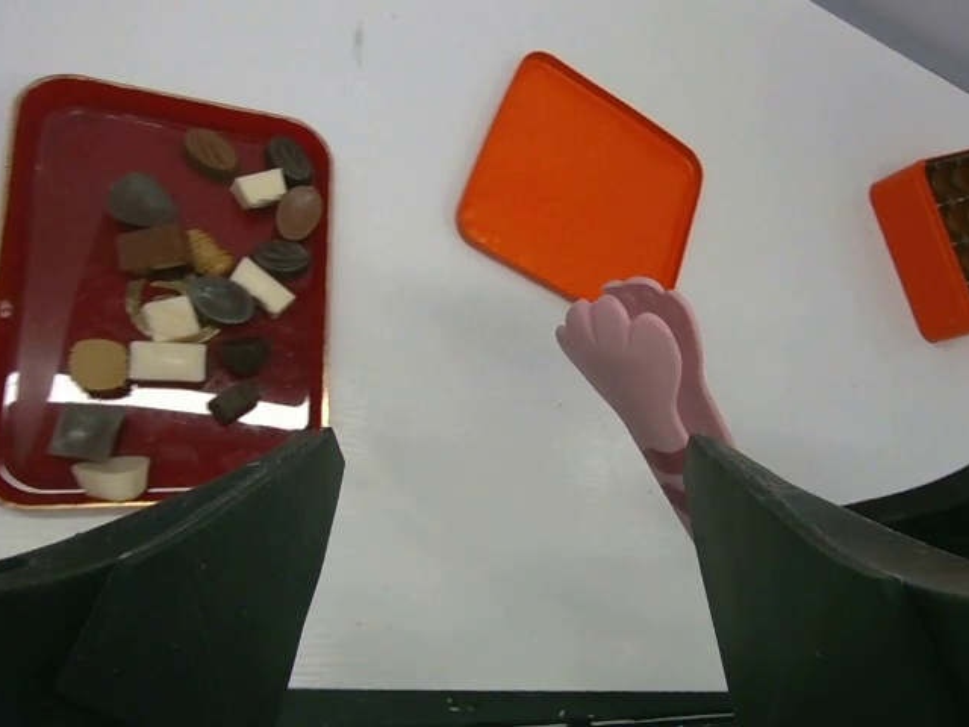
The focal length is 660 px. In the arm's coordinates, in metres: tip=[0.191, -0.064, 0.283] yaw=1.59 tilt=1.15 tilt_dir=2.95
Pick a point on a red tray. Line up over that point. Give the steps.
Red tray: pixel (99, 129)
Going straight down, the gripper lands at: (332, 486)
Offset right in the picture ≈ -0.148 m
Offset up in the picture ≈ 0.200 m
Picture right, in the arm's axes = (cos(yaw), sin(yaw)) = (cos(1.59), sin(1.59)) = (-0.019, 1.000)
Picture up, in the arm's axes = (-sin(yaw), cos(yaw)) = (-1.000, -0.019)
Move = offset right · picture right + offset up · picture up = -0.148 · (-0.019, 1.000) + 0.200 · (-1.000, -0.019) = (-0.197, -0.152) m
Target = tip + move = (0.191, -0.064) + (-0.197, -0.152) = (-0.006, -0.216) m
Distance to move = √((-0.197)² + (-0.152)²) = 0.249 m
Lined up before moving (within 0.02 m)? 0.249 ≥ 0.02, so no
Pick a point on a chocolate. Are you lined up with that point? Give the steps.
Chocolate: pixel (140, 205)
Going straight down, the gripper lands at: (332, 486)
Offset right in the picture ≈ -0.119 m
Offset up in the picture ≈ 0.149 m
Picture right, in the arm's axes = (cos(yaw), sin(yaw)) = (cos(1.59), sin(1.59)) = (-0.019, 1.000)
Picture up, in the arm's axes = (-sin(yaw), cos(yaw)) = (-1.000, -0.019)
Move = offset right · picture right + offset up · picture up = -0.119 · (-0.019, 1.000) + 0.149 · (-1.000, -0.019) = (-0.147, -0.122) m
Target = tip + move = (0.191, -0.064) + (-0.147, -0.122) = (0.044, -0.186) m
Distance to move = √((-0.147)² + (-0.122)²) = 0.191 m
Lined up (within 0.02 m)? 0.191 ≥ 0.02, so no
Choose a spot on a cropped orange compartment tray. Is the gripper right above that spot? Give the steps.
Cropped orange compartment tray: pixel (580, 196)
Going straight down, the gripper lands at: (332, 486)
Offset right in the picture ≈ 0.173 m
Offset up in the picture ≈ 0.232 m
Picture right, in the arm's axes = (cos(yaw), sin(yaw)) = (cos(1.59), sin(1.59)) = (-0.019, 1.000)
Picture up, in the arm's axes = (-sin(yaw), cos(yaw)) = (-1.000, -0.019)
Move = offset right · picture right + offset up · picture up = 0.173 · (-0.019, 1.000) + 0.232 · (-1.000, -0.019) = (-0.235, 0.169) m
Target = tip + move = (0.191, -0.064) + (-0.235, 0.169) = (-0.044, 0.105) m
Distance to move = √((-0.235)² + 0.169²) = 0.289 m
Lined up (within 0.02 m)? 0.289 ≥ 0.02, so no
